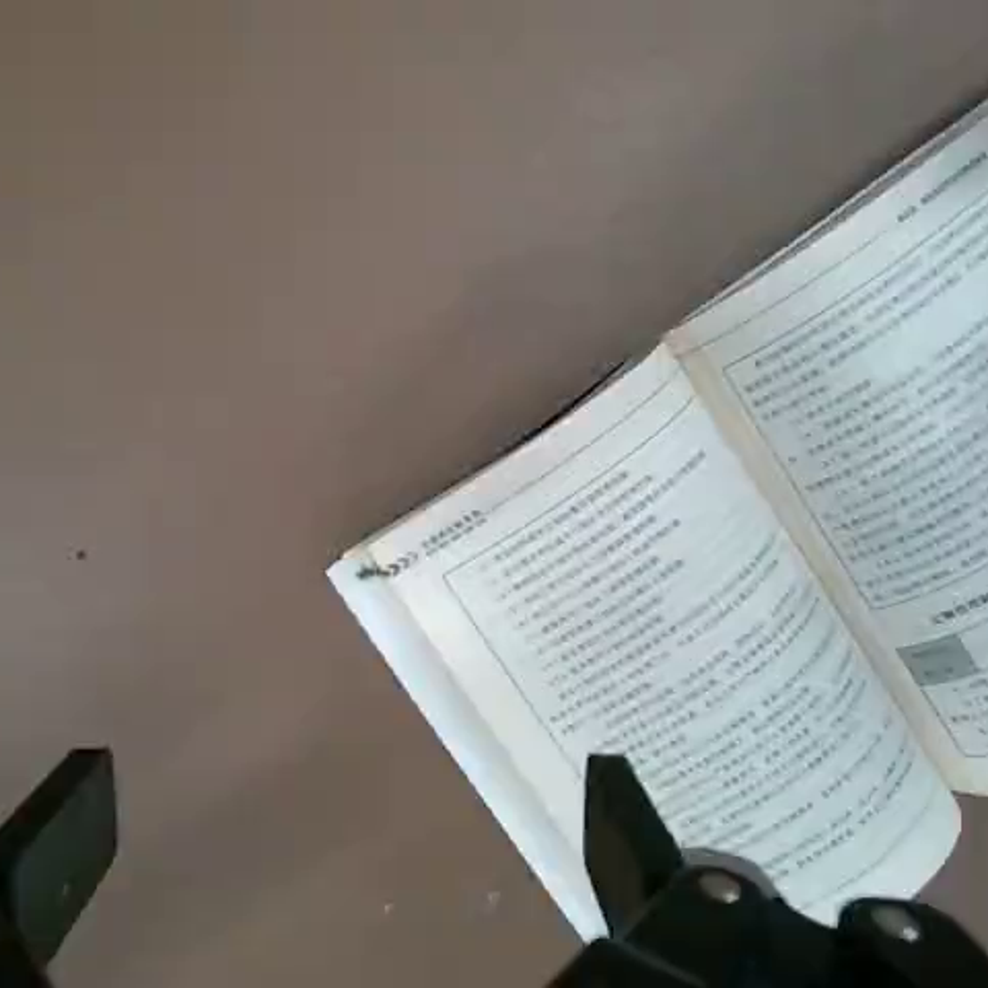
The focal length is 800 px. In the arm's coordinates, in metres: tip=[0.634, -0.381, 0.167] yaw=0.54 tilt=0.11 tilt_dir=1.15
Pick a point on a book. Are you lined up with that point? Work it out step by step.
Book: pixel (721, 618)
Going straight down, the gripper lands at: (344, 605)
Gap right in the picture ≈ 0.140 m
Gap up in the picture ≈ -0.001 m
Picture right, in the arm's axes = (cos(yaw), sin(yaw)) = (cos(0.54), sin(0.54)) = (0.858, 0.514)
Picture up, in the arm's axes = (-sin(yaw), cos(yaw)) = (-0.514, 0.858)
Move = gap right × picture right + gap up × picture up = 0.140 × (0.858, 0.514) + (-0.001) × (-0.514, 0.858) = (0.121, 0.071) m
Target = tip + move = (0.634, -0.381) + (0.121, 0.071) = (0.755, -0.310) m
Length of the move = √(0.121² + 0.071²) = 0.140 m
Lined up (within 0.02 m)? 0.140 ≥ 0.02, so no
